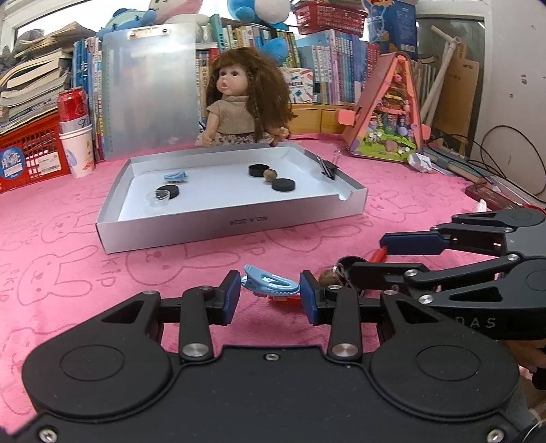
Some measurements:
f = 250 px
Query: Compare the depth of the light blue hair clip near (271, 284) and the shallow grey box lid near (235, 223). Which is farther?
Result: shallow grey box lid
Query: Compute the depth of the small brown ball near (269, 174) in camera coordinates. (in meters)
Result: 0.370
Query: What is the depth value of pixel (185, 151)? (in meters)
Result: 0.412
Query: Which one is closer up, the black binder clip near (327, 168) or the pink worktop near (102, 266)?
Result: pink worktop
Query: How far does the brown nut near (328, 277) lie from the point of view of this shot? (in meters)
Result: 0.189
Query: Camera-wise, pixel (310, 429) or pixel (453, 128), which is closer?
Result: pixel (310, 429)
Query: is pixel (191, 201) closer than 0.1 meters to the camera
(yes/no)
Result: no
